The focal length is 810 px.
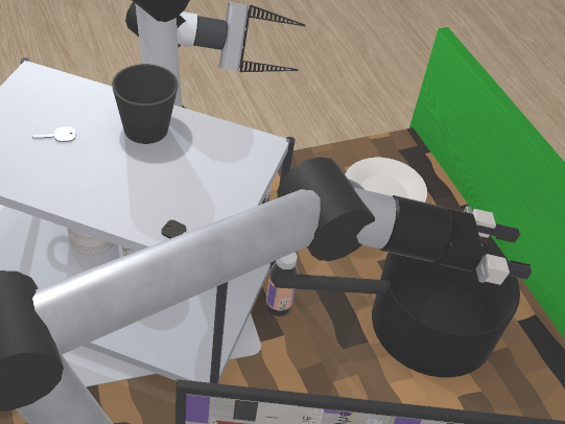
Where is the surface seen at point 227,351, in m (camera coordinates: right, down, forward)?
(-0.082, 0.207, 1.204)

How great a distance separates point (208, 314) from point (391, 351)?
0.930 ft

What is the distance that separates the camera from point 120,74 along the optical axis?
1.07 m

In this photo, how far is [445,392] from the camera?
4.009 ft

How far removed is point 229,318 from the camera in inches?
49.02

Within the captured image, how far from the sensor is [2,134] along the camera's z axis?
108.3cm

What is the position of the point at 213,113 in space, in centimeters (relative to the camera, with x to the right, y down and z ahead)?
(-21.7, -31.1, 255.0)

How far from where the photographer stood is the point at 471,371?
124.7cm

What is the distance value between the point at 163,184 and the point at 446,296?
1.767ft

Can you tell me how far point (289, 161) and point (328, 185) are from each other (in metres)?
0.30

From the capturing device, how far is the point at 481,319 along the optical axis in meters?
1.32

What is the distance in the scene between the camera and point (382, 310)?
1232 mm

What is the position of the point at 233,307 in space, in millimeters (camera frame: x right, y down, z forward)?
(-76, 148, 1259)

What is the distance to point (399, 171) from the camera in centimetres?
151.7

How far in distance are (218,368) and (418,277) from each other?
413 millimetres

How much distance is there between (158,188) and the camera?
1.04 meters
